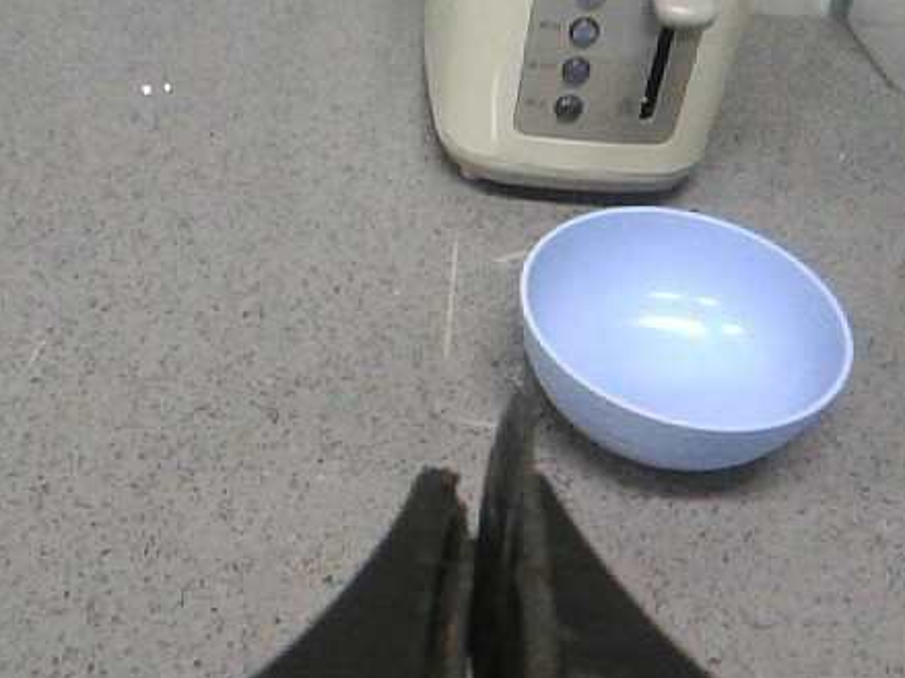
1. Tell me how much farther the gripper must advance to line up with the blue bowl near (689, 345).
321 millimetres
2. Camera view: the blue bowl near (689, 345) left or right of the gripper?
right
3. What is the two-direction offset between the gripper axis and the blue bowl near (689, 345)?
right by 93 millimetres, then down by 98 millimetres
